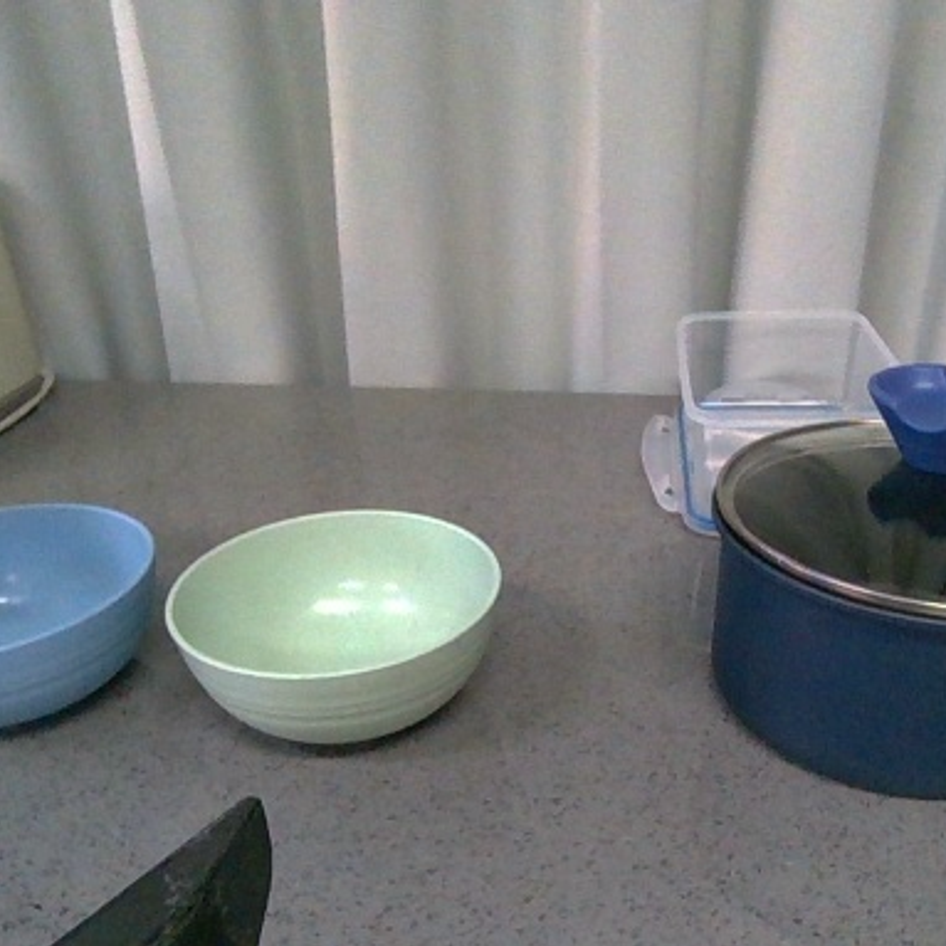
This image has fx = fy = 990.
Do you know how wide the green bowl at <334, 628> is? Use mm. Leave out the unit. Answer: 124
